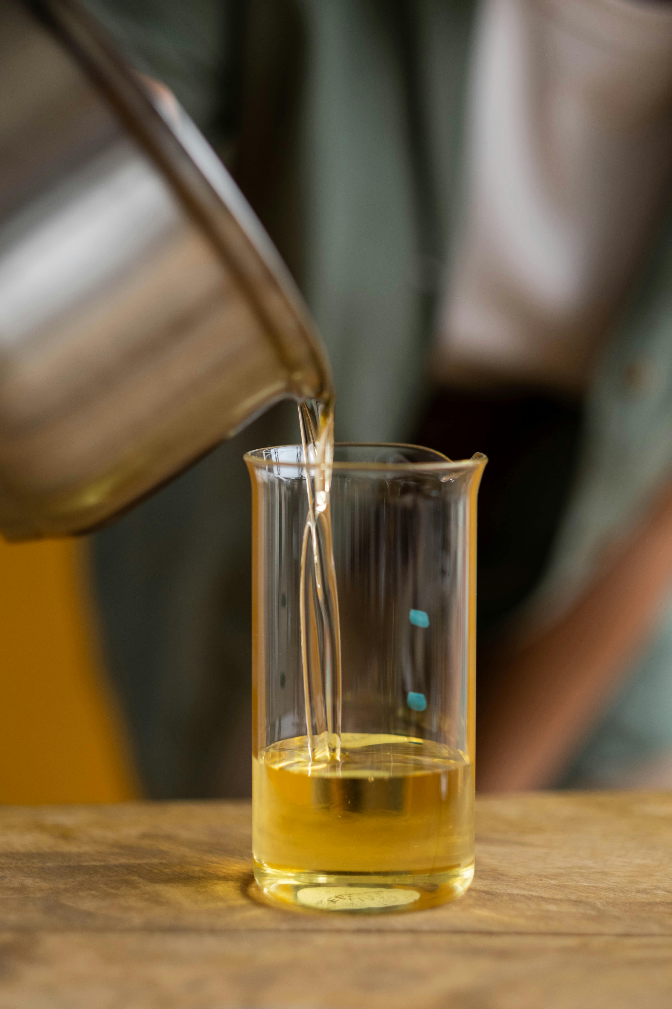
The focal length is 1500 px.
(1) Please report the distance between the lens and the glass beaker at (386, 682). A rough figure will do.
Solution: 41 cm.
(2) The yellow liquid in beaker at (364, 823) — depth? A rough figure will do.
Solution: 40 cm.
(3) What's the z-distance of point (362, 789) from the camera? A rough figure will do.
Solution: 40 cm.
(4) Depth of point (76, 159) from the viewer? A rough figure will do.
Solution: 36 cm.
